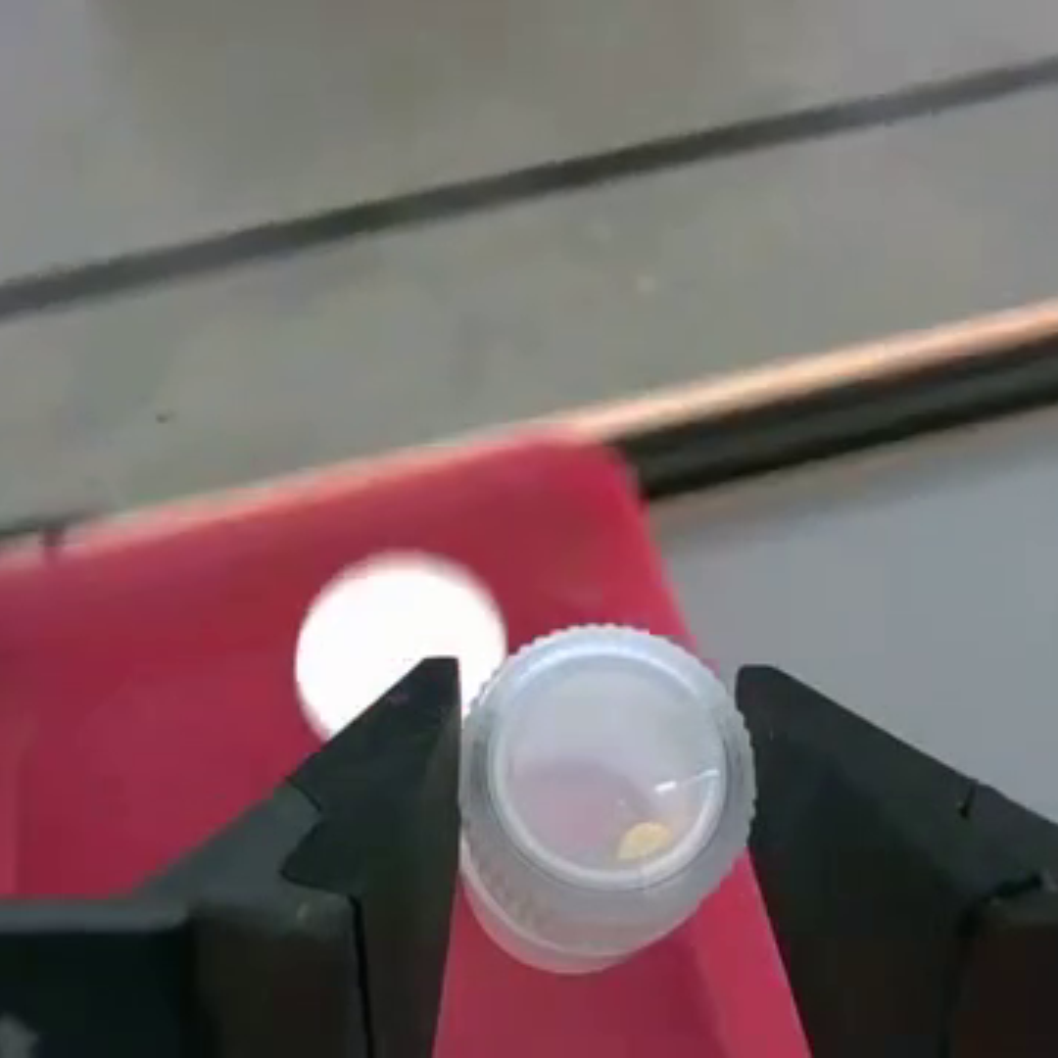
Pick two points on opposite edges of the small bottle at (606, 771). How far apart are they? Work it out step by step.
Real size: about 3.4 cm
Endpoints: (606, 627), (606, 965)
Size in the image = 965 - 627 = 338 px
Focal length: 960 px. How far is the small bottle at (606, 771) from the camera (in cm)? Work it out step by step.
Depth = focal length * real size / size in the image = 960 * 3.4 / 338 = 9.7 cm
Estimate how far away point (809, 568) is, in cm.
29.2
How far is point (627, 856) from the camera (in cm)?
9.3
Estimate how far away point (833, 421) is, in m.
0.309
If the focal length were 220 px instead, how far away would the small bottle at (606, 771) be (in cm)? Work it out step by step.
Depth = focal length * real size / size in the image = 220 * 3.4 / 338 = 2.2 cm
